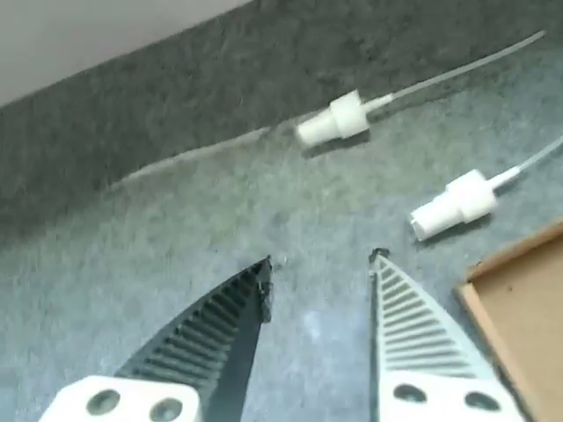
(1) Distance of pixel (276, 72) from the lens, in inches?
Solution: about 10.4 in
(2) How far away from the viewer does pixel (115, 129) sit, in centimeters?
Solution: about 29.5 cm
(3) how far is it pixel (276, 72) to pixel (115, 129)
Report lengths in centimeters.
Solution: about 12.7 cm
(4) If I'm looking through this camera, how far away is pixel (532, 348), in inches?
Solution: about 7.7 in
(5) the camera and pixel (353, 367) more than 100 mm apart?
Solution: yes
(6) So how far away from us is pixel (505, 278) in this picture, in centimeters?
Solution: about 20.4 cm
